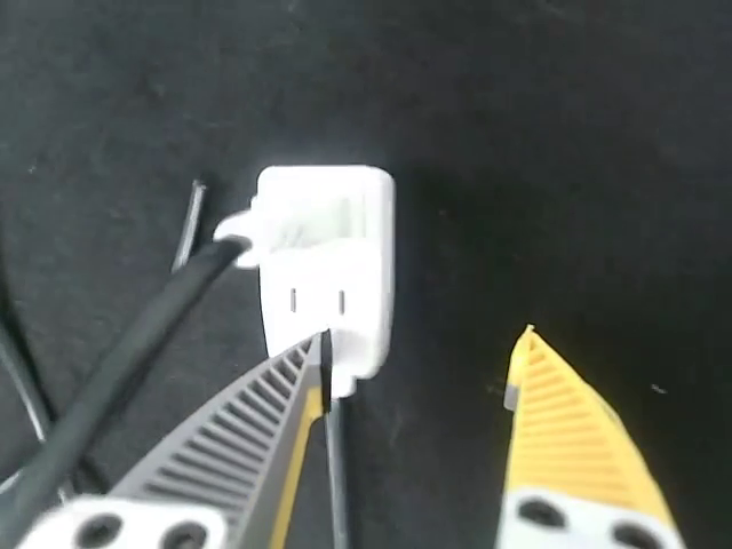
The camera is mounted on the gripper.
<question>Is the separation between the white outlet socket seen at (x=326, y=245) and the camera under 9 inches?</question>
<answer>yes</answer>
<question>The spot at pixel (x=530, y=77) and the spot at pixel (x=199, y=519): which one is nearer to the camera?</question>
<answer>spot at pixel (x=199, y=519)</answer>
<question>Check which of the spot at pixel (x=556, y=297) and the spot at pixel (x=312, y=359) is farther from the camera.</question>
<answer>spot at pixel (x=556, y=297)</answer>
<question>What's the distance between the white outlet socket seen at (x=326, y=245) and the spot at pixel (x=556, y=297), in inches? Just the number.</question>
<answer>2.4</answer>
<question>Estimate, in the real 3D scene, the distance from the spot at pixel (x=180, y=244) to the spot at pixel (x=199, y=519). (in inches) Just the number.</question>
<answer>3.5</answer>
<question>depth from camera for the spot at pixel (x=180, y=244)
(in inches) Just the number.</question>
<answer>5.7</answer>
